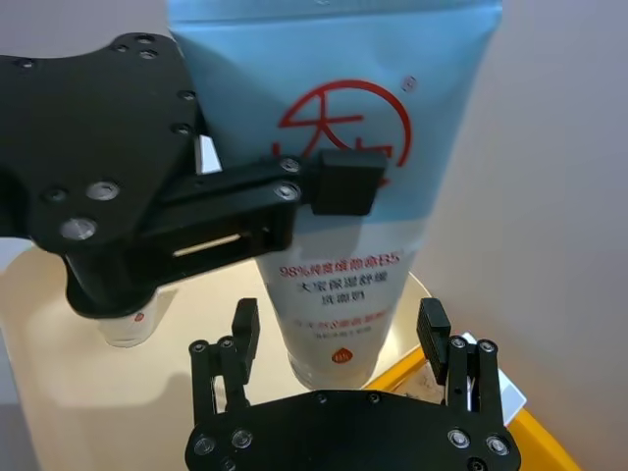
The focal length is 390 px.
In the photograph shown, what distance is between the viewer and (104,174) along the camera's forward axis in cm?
9.4

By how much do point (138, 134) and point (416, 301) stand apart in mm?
365

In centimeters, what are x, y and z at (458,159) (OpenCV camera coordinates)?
(13.0, -6.9, 34.9)

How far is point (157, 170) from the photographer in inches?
3.84

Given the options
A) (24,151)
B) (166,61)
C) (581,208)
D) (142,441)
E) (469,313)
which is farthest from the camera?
(469,313)

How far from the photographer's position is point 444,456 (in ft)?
0.300

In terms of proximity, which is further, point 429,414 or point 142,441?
point 142,441

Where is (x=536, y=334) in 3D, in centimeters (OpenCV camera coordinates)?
(19.2, 8.6, 33.3)

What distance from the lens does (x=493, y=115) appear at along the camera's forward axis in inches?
12.36

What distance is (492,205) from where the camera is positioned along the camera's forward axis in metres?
0.335

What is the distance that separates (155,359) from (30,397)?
97mm

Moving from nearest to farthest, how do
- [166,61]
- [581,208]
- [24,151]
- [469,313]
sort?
[24,151] → [166,61] → [581,208] → [469,313]

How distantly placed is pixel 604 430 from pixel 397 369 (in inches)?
6.63

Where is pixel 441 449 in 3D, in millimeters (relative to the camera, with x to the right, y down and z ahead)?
(30, 52, 93)

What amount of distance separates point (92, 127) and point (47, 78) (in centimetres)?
2.7

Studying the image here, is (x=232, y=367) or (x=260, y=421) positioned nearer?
(x=260, y=421)

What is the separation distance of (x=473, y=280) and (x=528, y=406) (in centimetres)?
12.6

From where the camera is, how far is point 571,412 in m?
0.325

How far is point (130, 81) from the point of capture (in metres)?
0.118

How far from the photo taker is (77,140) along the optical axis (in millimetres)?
99

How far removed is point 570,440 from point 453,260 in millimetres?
181

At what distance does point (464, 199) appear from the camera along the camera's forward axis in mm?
354

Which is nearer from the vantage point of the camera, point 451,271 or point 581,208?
point 581,208
